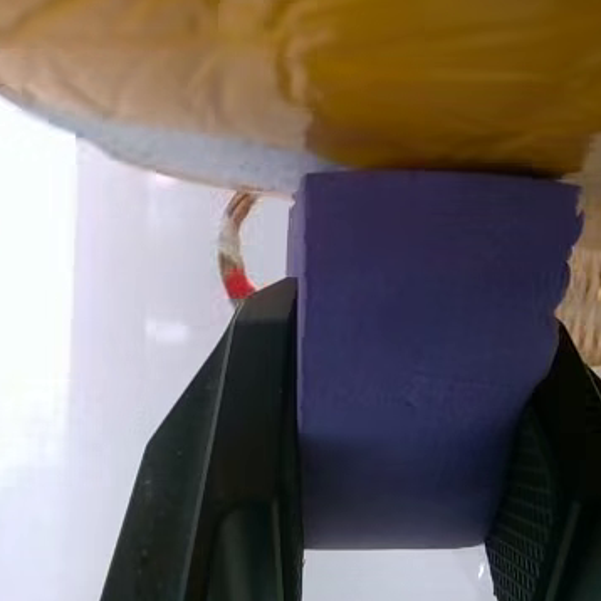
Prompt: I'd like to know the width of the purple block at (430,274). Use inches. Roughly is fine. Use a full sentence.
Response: Width-wise, the purple block at (430,274) comes in at 1 in.

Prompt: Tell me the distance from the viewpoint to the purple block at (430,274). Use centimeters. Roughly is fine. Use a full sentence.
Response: The range from the camera to the purple block at (430,274) is 6 cm.

